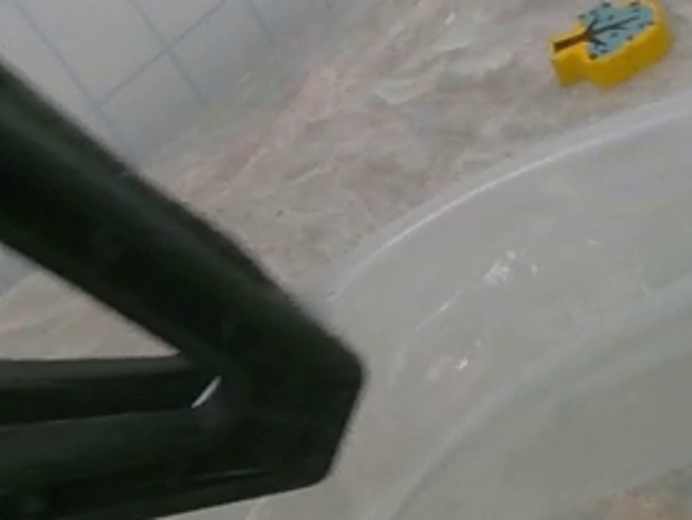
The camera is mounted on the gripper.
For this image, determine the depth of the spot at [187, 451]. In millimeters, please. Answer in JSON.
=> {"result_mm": 95}
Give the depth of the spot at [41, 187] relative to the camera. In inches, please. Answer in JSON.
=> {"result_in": 3.1}
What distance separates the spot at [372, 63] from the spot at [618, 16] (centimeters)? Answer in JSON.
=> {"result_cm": 15.9}
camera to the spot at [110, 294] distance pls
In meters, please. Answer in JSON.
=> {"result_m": 0.085}
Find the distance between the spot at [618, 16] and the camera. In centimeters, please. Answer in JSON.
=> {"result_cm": 48.5}
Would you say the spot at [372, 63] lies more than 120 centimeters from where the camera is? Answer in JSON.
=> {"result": false}
